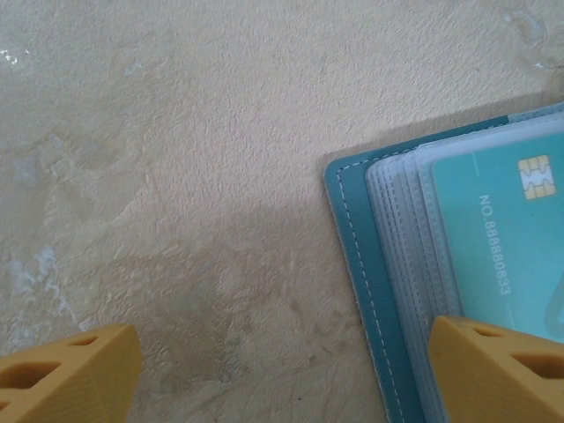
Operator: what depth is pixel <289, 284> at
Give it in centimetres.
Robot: Somewhere near 10.4 cm.
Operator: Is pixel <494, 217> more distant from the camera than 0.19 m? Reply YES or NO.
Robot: NO
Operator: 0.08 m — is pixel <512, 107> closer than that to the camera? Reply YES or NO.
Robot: NO
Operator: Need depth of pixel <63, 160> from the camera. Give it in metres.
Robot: Pixel <63, 160> sits about 0.103 m away.
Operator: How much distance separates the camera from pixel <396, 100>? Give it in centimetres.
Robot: Its depth is about 10.8 cm.
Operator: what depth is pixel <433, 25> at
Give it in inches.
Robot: 4.3 in.
